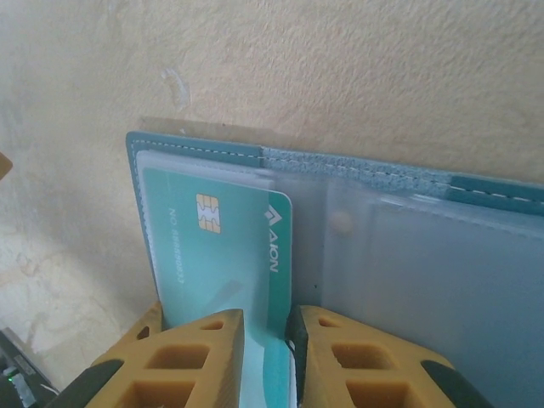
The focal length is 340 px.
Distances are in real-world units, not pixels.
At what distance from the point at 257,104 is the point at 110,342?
0.182 meters

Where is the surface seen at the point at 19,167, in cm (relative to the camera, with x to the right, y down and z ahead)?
(-15.8, -2.1, 20.9)

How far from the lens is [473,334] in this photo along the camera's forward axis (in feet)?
0.209

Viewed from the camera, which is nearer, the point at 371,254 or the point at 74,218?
the point at 371,254

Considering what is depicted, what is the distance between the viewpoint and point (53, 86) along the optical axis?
153 millimetres

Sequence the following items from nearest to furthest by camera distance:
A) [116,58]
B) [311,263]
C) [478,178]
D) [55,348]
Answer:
[478,178] → [311,263] → [116,58] → [55,348]

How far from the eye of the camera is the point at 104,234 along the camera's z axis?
6.41 inches

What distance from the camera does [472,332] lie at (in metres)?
0.064

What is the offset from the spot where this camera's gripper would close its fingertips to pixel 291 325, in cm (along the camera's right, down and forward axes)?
(0.5, -0.1, -0.6)

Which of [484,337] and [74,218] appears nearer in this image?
[484,337]

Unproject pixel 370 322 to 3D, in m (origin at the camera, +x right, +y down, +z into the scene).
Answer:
(0.023, 0.028, 0.078)

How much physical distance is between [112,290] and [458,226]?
17.0 cm

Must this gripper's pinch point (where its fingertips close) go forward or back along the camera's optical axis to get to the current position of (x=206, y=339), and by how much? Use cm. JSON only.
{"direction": "back", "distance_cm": 2.2}

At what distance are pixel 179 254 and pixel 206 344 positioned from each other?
44mm

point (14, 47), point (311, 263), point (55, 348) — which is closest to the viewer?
point (311, 263)

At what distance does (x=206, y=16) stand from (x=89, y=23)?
6.2 cm

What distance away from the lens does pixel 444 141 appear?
64 mm

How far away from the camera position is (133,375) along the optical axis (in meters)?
0.059

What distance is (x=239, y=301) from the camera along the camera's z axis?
99mm

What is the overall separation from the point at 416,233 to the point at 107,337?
0.200 meters

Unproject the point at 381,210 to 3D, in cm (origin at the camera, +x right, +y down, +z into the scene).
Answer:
(2.3, 0.2, 6.9)

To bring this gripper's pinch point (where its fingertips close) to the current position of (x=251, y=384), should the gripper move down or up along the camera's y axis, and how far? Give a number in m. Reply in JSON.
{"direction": "down", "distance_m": 0.026}

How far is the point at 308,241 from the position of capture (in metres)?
0.082

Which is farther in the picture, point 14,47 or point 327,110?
point 14,47

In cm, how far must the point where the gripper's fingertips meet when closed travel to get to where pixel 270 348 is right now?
0.9

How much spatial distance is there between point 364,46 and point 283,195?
3.6 centimetres

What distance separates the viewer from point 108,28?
0.383 feet
